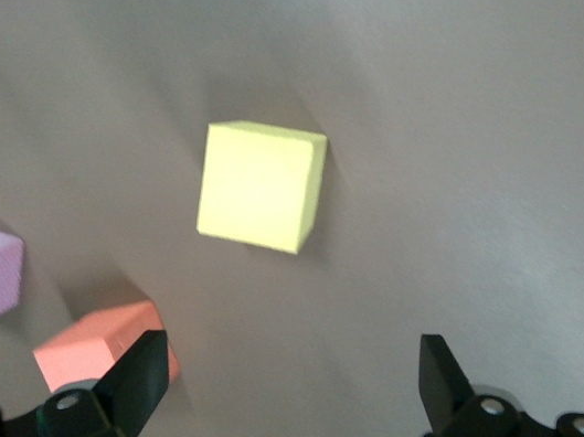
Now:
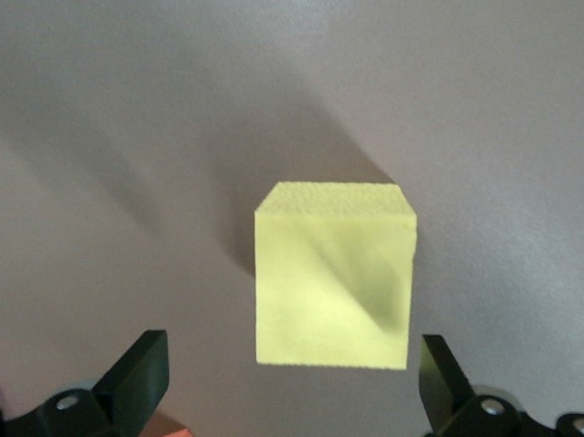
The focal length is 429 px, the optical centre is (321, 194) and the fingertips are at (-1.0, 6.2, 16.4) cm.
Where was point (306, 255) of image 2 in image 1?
[240, 159]
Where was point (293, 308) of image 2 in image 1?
[228, 196]
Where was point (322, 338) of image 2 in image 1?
[244, 220]
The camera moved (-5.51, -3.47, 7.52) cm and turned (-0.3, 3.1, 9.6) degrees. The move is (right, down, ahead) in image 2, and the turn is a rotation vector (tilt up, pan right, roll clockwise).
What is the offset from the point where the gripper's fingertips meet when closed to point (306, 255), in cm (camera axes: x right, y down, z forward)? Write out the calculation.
Same point in image 1: (240, 159)
Lens distortion: small
With the camera's turn undone = (240, 159) rotated by (0.3, -3.1, -9.6) degrees = (211, 172)
Parallax in x = 211 - 306 = -95 px
Pixels from centre = 211 - 321 = -110 px
Depth = (focal length · move right - pixels from centre · move ahead) / parallax = (429 · (-5.51) - (-110) · 7.52) / (-95) = (-2363.79 - (-827.2)) / (-95) = -1536.59 / (-95) = 16.2 cm
Right of the camera = (x - centre x) · depth / focal length = (306 - 321) · 16.2 / 429 = -0.6 cm
Down from the camera = (y - centre y) · depth / focal length = (255 - 194) · 16.2 / 429 = 2.3 cm
From the fingertips = (right, down, depth) - fingertips = (-0.6, 2.3, 16.2) - (-1.0, 6.2, 16.4) = (0.4, -3.9, -0.2) cm
Would closing now pinch that exact spot? no
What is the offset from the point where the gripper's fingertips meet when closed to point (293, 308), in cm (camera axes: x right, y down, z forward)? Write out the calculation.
Same point in image 1: (228, 196)
Lens distortion: small
With the camera's turn undone = (228, 196) rotated by (0.3, -3.1, -9.6) degrees = (205, 211)
Parallax in y = 211 - 308 = -97 px
Pixels from centre = 211 - 194 = 17 px
Depth = (focal length · move down - pixels from centre · move ahead) / parallax = (429 · (-3.47) - 17 · 7.52) / (-97) = (-1488.63 - 127.84) / (-97) = -1616.47 / (-97) = 16.7 cm
Right of the camera = (x - centre x) · depth / focal length = (293 - 321) · 16.7 / 429 = -1.1 cm
Down from the camera = (y - centre y) · depth / focal length = (308 - 194) · 16.7 / 429 = 4.4 cm
From the fingertips = (right, down, depth) - fingertips = (-1.1, 4.4, 16.7) - (-1.0, 6.2, 16.4) = (-0.1, -1.8, 0.3) cm
Would closing now pinch that exact spot? maybe
